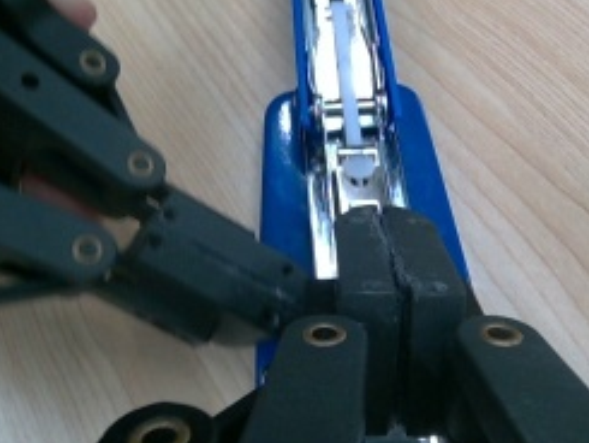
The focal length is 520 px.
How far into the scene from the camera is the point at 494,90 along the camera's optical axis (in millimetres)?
170

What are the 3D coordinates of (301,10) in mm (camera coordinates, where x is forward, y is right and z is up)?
(146, 2, 58)

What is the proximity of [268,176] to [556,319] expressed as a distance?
0.288 ft

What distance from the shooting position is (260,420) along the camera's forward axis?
6.7 cm

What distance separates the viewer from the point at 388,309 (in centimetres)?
9.1

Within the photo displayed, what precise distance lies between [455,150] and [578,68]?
57 millimetres

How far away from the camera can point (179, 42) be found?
189 millimetres

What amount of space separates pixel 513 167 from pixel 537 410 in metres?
0.106

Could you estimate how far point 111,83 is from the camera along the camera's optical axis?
8.9cm

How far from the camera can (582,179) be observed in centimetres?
15.2

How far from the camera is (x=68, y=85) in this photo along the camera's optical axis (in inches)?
3.33

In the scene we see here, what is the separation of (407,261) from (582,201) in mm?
84

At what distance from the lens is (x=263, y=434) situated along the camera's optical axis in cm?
6.4

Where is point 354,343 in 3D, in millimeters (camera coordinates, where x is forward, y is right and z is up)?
(82, 10, -19)

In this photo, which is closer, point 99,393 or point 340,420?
point 340,420

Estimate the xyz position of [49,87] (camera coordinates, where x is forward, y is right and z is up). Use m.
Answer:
(0.083, -0.037, 0.020)

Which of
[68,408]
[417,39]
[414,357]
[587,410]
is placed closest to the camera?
[587,410]

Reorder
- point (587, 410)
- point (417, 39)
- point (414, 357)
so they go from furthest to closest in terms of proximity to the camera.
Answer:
point (417, 39) → point (414, 357) → point (587, 410)

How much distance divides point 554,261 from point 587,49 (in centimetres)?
8.4

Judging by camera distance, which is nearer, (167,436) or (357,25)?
(167,436)

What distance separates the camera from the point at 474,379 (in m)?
0.076
